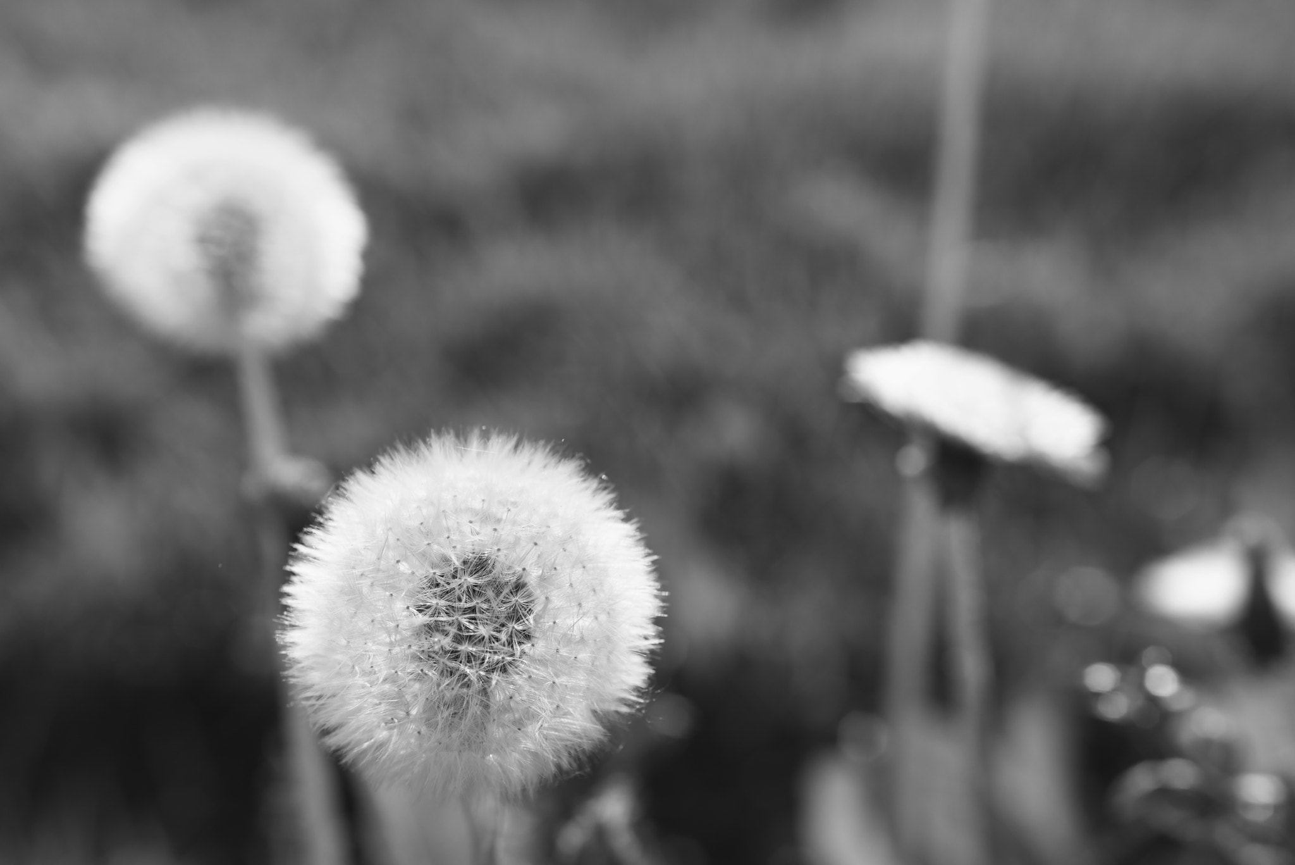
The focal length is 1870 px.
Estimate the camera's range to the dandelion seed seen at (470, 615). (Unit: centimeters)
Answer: It's roughly 22.4 cm from the lens.
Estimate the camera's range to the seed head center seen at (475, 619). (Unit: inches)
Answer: Somewhere near 8.8 in.
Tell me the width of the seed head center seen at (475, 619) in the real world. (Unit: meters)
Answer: Something like 0.014 m.
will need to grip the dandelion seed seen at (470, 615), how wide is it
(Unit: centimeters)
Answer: Roughly 4.4 cm.
